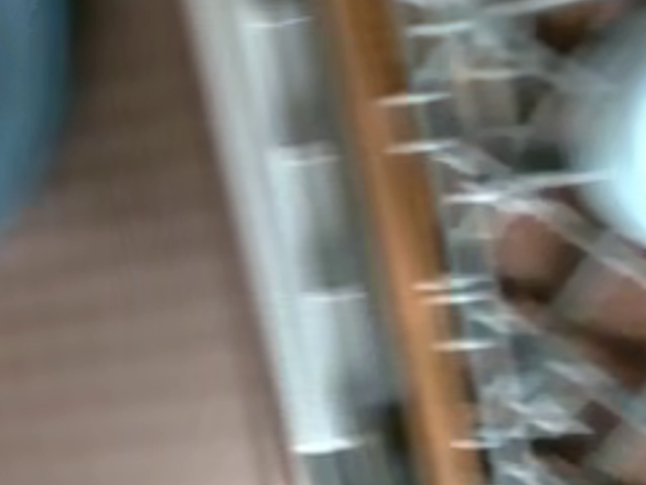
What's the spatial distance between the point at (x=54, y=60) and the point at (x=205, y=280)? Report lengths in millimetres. 102
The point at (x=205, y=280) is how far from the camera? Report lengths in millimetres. 322
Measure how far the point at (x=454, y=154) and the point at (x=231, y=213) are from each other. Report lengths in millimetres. 84
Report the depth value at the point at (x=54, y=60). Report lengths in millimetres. 328
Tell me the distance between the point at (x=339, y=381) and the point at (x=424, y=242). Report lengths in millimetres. 75
